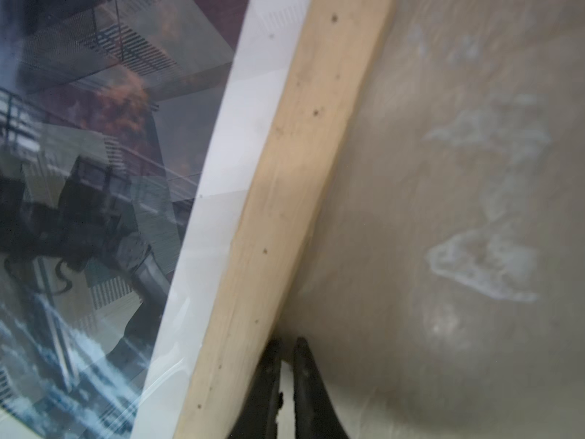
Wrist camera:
Prompt: Estimate how far point [538, 231] lies from point [352, 164] in the physical scene.
Response: 2.3 inches.

Prompt: How far is point [352, 164] from me, looking through this camera?
Response: 3.3 inches.

Prompt: Depth estimate for point [101, 158], please.
Response: 3.9 inches.

